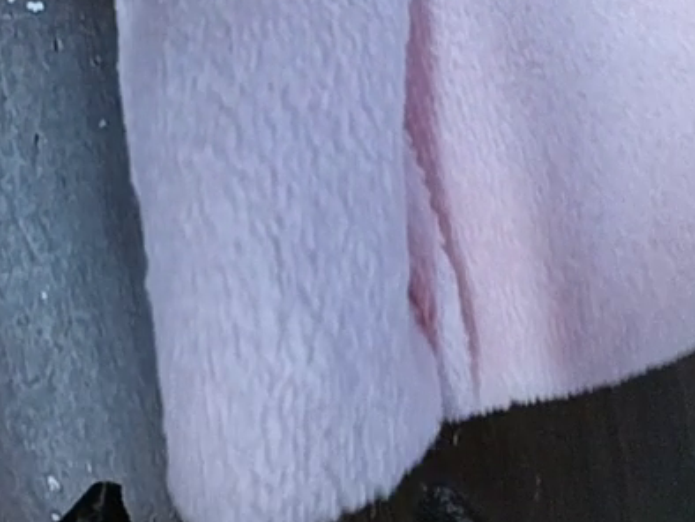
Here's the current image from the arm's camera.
**Question:** In the gripper's camera frame: up or down to point at the pink towel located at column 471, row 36?
**Answer:** Up

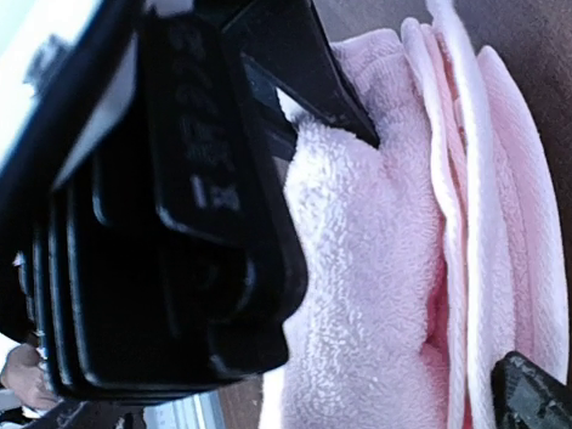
**Question:** In the gripper's camera frame: up or down to point at the pink towel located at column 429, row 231?
**Answer:** Up

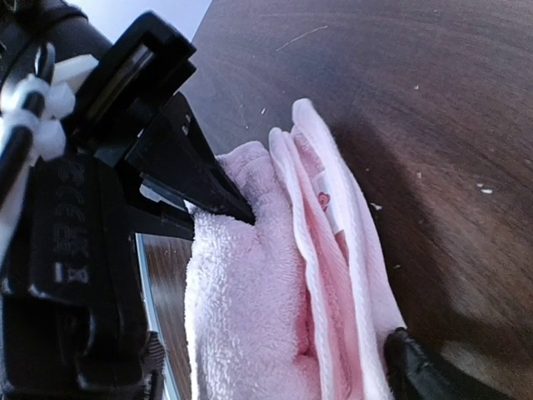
**Question:** In the gripper's camera frame: up or down to point at the pale pink towel located at column 246, row 303?
**Answer:** Up

